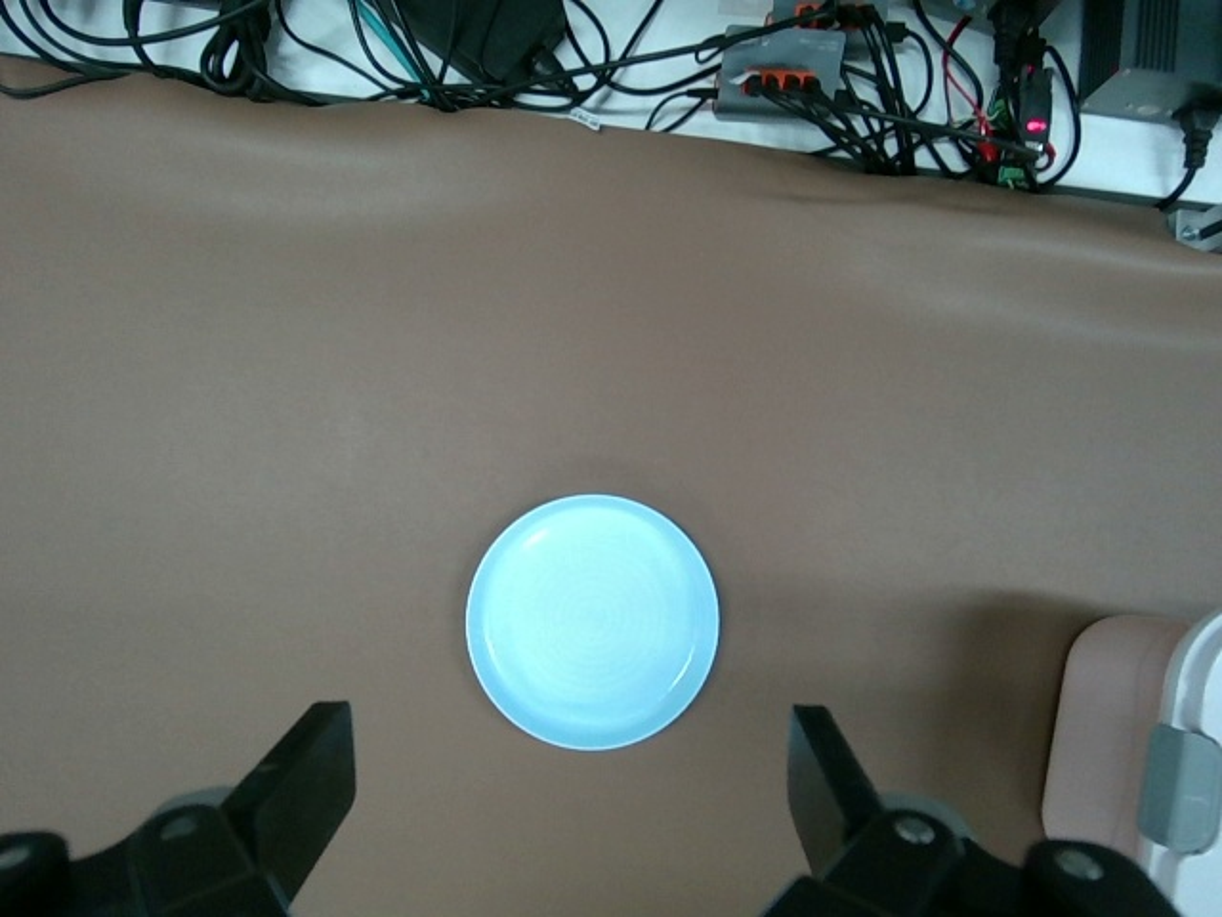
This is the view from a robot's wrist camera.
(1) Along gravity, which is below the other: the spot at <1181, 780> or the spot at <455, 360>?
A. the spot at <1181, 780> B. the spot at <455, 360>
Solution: B.
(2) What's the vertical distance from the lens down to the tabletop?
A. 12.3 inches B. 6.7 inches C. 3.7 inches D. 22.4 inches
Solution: D.
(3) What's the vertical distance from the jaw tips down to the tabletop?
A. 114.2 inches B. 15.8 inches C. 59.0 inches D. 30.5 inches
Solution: B.
